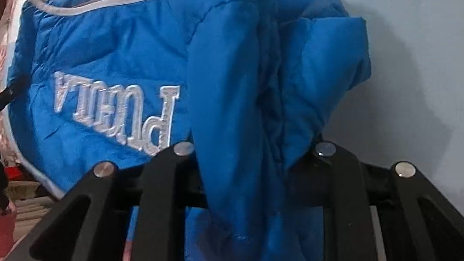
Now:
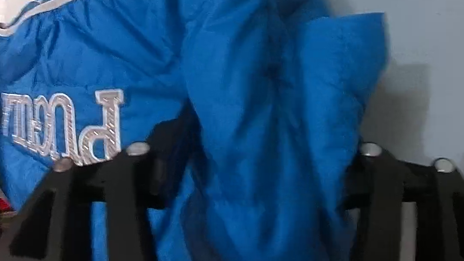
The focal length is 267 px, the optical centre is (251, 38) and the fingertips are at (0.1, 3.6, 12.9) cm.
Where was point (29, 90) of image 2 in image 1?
[102, 77]
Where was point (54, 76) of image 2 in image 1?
[131, 69]
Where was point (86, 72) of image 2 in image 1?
[156, 68]
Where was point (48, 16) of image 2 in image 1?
[124, 10]
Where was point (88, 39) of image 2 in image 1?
[159, 37]
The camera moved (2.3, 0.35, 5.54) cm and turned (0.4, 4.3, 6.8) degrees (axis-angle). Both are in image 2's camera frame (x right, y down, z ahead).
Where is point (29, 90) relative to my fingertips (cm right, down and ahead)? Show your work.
Same point in image 1: (102, 77)
Lens distortion: too large to triangulate
Depth by eye ≈ 16.4 cm
Right of the camera ≈ -19.0 cm
Down from the camera ≈ 4.4 cm
From the fingertips = (right, down, depth) - fingertips = (-19.0, 4.4, 16.4) - (0.1, 3.6, 12.9) = (-19.1, 0.8, 3.5) cm
Is that point where the fingertips would close? no
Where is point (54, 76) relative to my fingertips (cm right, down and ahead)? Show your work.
Same point in image 1: (131, 69)
Lens distortion: too large to triangulate
Depth by eye ≈ 15.4 cm
Right of the camera ≈ -14.5 cm
Down from the camera ≈ 2.7 cm
From the fingertips = (right, down, depth) - fingertips = (-14.5, 2.7, 15.4) - (0.1, 3.6, 12.9) = (-14.6, -0.9, 2.5) cm
Is that point where the fingertips would close? no
